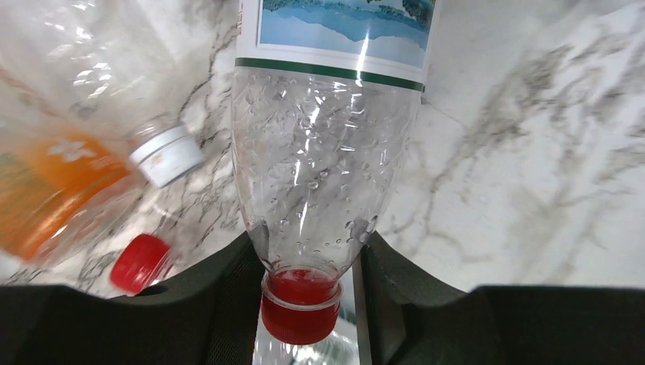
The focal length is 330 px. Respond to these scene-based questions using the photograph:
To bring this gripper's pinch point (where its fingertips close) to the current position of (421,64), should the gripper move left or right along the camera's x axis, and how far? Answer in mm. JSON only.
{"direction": "right", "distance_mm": 36}

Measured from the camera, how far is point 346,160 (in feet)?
0.310

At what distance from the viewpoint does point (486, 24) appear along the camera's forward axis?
0.702 feet

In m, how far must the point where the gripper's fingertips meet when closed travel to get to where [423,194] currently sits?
0.109

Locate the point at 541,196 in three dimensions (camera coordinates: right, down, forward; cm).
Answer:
(15.7, 0.7, 23.8)

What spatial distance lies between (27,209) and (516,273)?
0.973ft

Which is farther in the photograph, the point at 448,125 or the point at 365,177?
the point at 448,125

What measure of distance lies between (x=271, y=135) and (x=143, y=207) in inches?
5.99

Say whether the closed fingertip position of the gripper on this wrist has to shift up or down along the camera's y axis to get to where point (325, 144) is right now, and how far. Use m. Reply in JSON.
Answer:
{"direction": "up", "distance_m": 0.030}

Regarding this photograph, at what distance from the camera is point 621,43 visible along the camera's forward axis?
227mm

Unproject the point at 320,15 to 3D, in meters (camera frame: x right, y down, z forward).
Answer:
(-0.001, -0.043, 0.083)

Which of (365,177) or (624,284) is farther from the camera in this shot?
(624,284)

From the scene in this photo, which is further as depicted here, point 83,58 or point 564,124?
point 564,124

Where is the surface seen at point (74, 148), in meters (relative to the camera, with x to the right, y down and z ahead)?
(-0.119, -0.018, 0.155)

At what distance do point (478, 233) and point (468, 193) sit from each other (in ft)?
0.103

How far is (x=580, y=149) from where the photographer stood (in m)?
0.236

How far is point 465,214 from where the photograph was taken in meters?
0.233

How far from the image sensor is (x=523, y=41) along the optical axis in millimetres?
219

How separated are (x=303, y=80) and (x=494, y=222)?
0.203m

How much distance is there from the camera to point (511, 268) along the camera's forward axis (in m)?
0.244

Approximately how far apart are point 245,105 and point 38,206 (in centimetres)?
11.4

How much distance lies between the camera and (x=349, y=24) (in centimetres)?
8.4

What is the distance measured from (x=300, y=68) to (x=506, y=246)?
221 millimetres

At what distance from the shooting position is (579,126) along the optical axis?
0.765 feet

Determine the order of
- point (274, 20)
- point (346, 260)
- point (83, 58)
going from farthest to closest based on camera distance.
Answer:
point (83, 58) → point (346, 260) → point (274, 20)

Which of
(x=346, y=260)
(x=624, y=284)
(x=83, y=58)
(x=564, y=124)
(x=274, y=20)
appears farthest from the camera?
(x=624, y=284)

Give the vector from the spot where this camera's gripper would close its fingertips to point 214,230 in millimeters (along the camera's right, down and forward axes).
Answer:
(-65, 10, 65)
